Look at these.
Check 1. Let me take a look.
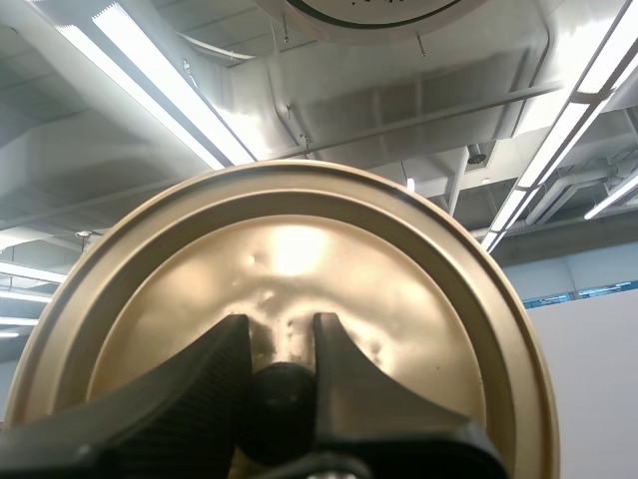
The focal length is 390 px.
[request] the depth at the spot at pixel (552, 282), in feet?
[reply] 15.1
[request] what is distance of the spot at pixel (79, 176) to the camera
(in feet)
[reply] 8.1
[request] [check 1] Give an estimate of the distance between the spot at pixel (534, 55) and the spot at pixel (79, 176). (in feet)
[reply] 8.7
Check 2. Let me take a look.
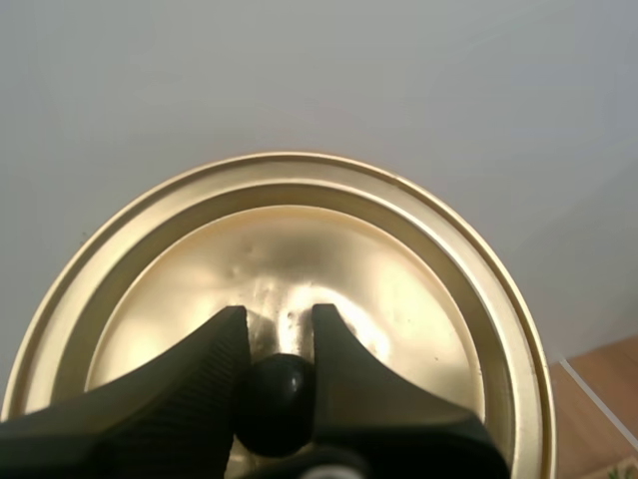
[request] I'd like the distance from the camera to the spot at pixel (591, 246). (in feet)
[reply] 1.4
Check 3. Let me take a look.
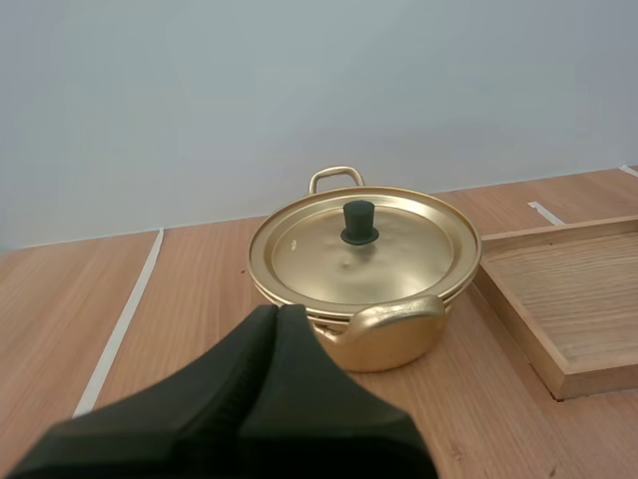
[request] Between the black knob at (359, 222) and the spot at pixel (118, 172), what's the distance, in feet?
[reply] 1.1
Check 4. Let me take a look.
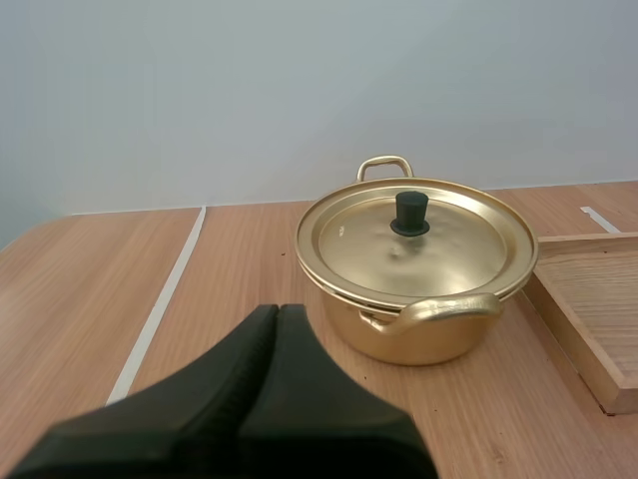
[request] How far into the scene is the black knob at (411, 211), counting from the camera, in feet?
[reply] 0.9
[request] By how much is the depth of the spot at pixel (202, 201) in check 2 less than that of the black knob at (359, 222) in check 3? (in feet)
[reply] 0.4
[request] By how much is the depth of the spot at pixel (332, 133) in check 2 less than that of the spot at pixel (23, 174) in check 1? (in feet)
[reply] 7.5
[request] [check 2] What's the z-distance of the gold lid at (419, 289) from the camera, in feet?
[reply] 0.5
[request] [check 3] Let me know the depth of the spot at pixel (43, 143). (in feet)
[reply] 1.4
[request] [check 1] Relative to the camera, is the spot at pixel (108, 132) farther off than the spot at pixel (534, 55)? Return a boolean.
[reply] true
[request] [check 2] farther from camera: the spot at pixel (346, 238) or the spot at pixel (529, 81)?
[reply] spot at pixel (529, 81)
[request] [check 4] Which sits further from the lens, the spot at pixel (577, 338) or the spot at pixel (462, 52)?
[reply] spot at pixel (462, 52)
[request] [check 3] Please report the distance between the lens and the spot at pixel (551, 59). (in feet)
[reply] 1.4
